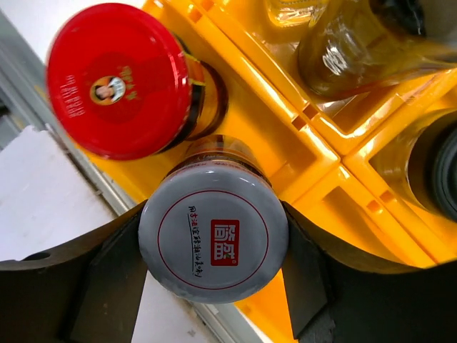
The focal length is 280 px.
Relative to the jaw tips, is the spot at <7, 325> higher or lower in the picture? lower
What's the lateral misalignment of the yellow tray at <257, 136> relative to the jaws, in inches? right: 1.2
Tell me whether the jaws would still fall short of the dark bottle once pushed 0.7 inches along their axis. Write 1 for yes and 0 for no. 1
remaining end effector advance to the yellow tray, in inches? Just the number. 3.9
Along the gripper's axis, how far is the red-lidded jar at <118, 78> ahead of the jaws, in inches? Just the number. 0.9
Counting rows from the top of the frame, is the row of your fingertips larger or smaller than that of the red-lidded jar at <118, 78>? larger
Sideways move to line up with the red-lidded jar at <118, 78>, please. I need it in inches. left: 1.6
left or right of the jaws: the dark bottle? right
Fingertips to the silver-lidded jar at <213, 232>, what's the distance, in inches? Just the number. 1.7
